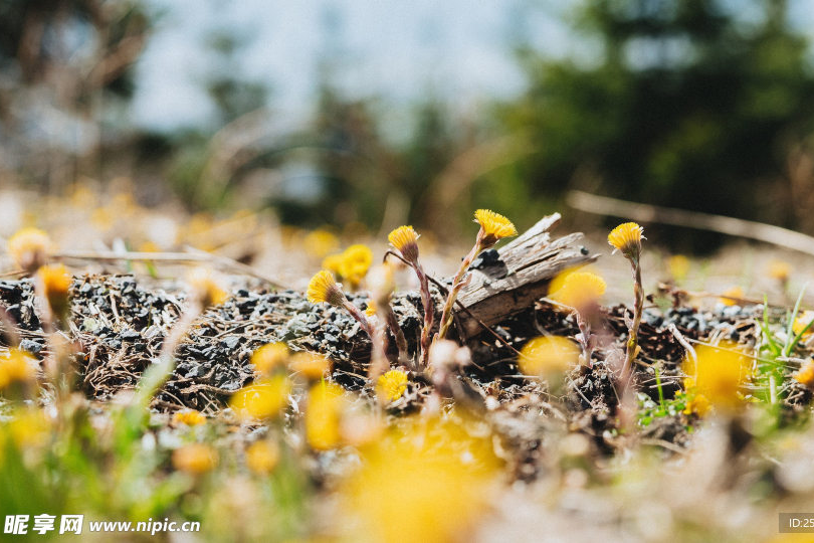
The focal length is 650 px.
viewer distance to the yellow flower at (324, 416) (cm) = 26.3
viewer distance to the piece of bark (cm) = 38.4
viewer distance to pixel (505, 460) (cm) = 26.7
